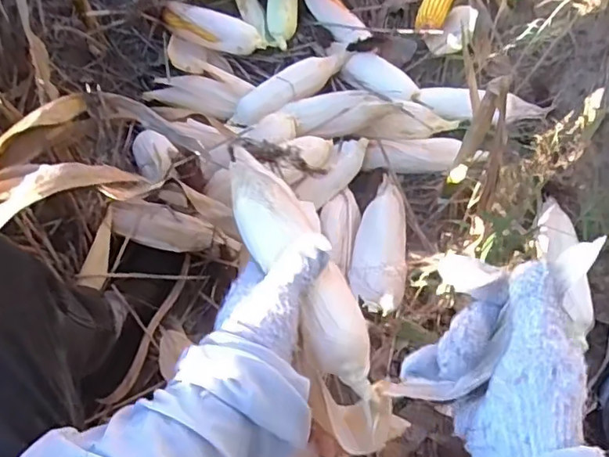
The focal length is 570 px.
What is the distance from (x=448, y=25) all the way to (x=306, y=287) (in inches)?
30.90

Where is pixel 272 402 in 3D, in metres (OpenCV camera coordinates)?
(-0.022, 0.116, 0.378)

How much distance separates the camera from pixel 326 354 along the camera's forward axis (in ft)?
1.403

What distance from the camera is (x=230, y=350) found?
1.235ft

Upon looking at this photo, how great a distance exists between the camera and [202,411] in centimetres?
36.1

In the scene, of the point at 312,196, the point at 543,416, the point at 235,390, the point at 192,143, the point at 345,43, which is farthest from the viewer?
the point at 345,43

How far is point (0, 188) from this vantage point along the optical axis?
540 mm

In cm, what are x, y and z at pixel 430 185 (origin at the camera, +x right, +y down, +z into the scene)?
(20.3, -6.9, 90.9)

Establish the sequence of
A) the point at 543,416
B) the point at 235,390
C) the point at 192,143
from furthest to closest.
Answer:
the point at 192,143 > the point at 235,390 > the point at 543,416

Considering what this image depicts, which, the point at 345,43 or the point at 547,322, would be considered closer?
the point at 547,322

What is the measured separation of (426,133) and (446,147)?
0.141 ft

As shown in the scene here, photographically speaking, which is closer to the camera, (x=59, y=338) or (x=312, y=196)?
(x=59, y=338)

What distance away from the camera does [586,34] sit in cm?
98.2

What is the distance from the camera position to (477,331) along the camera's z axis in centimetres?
36.1

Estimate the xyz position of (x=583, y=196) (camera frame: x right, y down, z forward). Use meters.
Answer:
(0.427, -0.049, 0.866)

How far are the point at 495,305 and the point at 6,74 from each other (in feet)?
2.429

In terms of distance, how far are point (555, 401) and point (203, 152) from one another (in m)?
0.512

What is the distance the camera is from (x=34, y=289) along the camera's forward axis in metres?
0.379

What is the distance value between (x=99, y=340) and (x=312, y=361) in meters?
0.323

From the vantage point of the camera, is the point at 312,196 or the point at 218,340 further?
the point at 312,196

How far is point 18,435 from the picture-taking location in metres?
0.340

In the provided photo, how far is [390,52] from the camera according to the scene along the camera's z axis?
1.048 m

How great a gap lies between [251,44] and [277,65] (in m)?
0.057
